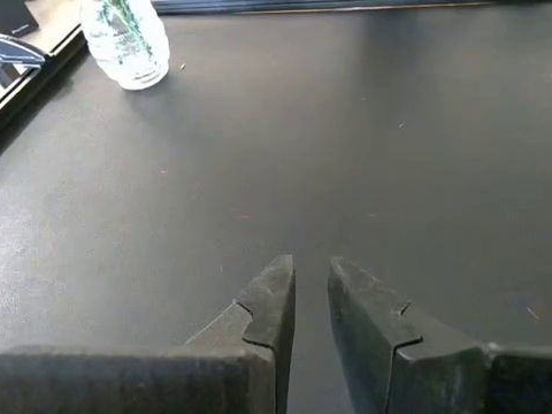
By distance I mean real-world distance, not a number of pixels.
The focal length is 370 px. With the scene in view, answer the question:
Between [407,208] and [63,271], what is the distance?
0.766 feet

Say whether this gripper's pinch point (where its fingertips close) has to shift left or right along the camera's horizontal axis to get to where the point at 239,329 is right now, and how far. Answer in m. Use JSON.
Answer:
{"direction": "left", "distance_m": 0.018}

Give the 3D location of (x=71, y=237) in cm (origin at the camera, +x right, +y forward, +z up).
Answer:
(-14.8, 27.1, -2.2)

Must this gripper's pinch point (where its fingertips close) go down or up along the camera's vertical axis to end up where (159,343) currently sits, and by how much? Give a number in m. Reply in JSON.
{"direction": "down", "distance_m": 0.057}

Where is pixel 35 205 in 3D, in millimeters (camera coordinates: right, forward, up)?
(-193, 298, 1)

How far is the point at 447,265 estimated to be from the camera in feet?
0.697

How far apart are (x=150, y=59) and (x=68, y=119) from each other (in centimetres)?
10.0

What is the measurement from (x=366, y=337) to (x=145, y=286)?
0.192 metres

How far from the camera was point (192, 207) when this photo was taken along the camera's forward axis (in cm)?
27.1

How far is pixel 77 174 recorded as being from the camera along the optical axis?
31.4 cm

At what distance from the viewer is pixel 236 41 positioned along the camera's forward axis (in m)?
0.411

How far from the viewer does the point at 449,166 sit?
0.849 feet

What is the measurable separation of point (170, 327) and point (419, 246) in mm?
154

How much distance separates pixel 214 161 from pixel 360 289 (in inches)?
9.17

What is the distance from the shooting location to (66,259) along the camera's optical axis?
0.259 m

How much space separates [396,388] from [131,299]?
20.4cm

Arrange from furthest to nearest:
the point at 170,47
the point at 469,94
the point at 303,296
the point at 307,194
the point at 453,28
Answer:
the point at 170,47 > the point at 453,28 > the point at 469,94 > the point at 307,194 > the point at 303,296

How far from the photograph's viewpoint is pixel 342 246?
23.1 centimetres

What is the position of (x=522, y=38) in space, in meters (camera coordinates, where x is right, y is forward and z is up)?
(0.228, 0.339, 0.155)

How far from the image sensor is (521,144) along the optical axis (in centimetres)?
26.1

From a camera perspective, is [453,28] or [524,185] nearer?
[524,185]

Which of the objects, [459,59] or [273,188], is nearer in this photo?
[273,188]

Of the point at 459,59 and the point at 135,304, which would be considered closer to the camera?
the point at 135,304

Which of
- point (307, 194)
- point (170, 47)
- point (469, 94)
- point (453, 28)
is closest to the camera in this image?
point (307, 194)

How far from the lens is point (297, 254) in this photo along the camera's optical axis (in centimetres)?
23.2

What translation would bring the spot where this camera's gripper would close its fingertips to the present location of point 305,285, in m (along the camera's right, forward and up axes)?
(0.006, 0.108, -0.026)

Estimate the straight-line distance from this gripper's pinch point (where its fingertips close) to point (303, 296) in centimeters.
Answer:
10.9
